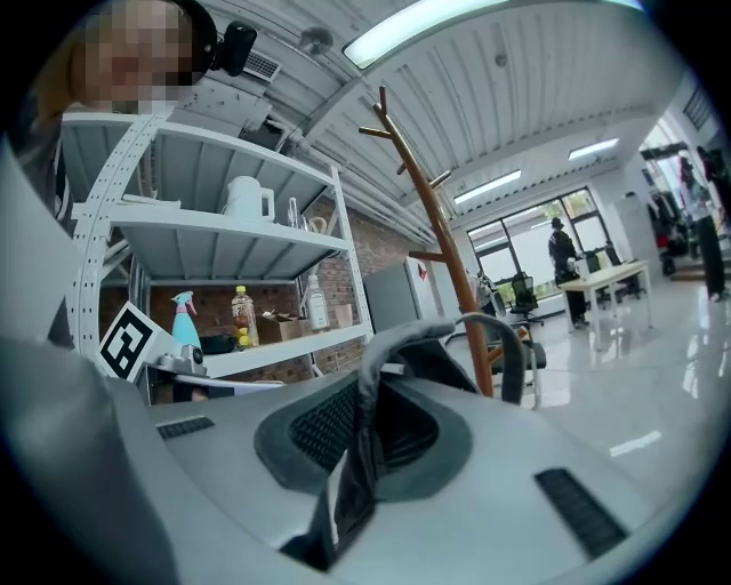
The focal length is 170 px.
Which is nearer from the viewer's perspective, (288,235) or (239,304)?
(239,304)

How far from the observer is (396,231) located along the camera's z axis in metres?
3.39

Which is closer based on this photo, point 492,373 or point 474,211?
point 492,373

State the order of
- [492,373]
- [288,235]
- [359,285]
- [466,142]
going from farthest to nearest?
[466,142], [492,373], [359,285], [288,235]

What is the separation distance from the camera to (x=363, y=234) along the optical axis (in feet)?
7.65

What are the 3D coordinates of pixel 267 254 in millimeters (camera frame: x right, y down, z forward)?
(-483, -172, 763)

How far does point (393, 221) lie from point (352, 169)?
1.16 m

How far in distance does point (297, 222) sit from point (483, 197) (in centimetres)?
417.6

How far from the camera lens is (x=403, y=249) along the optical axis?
3.35 m

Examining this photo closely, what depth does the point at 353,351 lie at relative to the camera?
1.55 meters

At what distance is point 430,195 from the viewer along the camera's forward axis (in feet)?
1.11

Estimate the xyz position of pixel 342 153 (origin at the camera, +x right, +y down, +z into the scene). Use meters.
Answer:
(-0.302, -1.635, 1.752)

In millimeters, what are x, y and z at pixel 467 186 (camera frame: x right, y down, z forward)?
(1927, -1971, 2749)

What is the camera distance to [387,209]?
99.53 inches

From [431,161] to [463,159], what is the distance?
54.8cm

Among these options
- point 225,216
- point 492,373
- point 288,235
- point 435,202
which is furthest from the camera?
point 492,373

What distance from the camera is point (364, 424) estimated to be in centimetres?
9.3

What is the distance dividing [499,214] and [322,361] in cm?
479.3

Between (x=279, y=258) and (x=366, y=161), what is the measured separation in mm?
1960

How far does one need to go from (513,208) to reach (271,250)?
496.4 cm

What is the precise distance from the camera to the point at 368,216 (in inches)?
102.83

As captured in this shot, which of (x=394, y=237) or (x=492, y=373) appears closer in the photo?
(x=492, y=373)

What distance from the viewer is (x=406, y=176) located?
2382 mm
